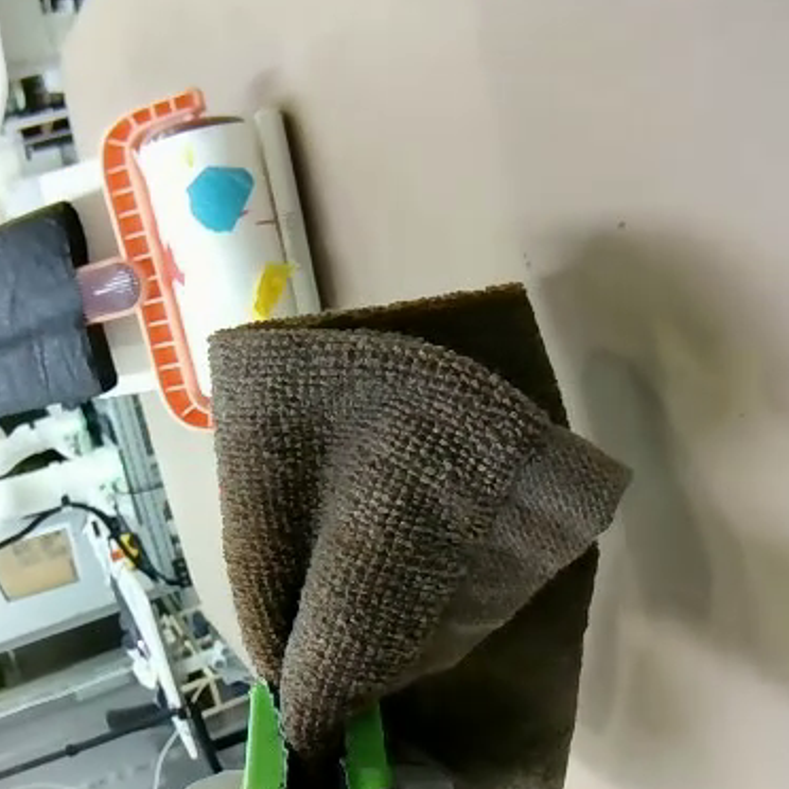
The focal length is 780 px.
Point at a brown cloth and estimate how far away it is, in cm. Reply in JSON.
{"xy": [410, 486], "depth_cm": 11.7}
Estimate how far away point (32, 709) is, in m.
5.073
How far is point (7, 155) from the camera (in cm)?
483.9
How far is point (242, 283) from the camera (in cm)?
28.7
